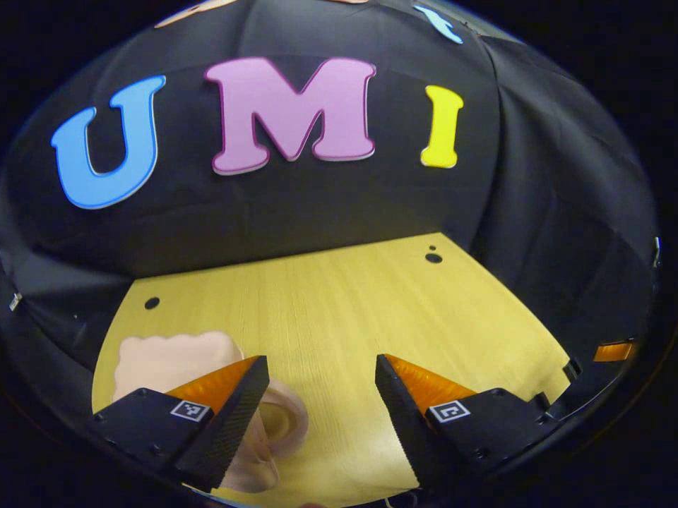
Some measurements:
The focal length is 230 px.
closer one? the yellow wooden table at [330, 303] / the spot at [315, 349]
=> The spot at [315, 349]
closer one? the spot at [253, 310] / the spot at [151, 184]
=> The spot at [151, 184]
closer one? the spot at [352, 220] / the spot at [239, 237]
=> The spot at [239, 237]
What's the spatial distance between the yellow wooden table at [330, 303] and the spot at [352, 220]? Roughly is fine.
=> Around 10 inches
